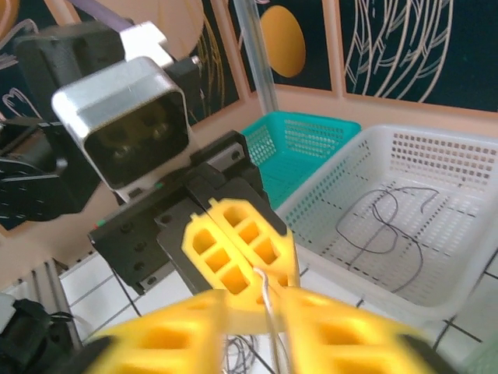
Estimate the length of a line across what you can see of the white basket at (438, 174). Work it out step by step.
True span: about 27.3 cm
Opposite edges: (329, 160), (491, 255)
Span in pixels = sqrt((491 - 329)^2 + (255 - 160)^2) = 188 px
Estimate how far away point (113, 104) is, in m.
0.109
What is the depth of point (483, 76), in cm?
50.5
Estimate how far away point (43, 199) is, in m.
0.215
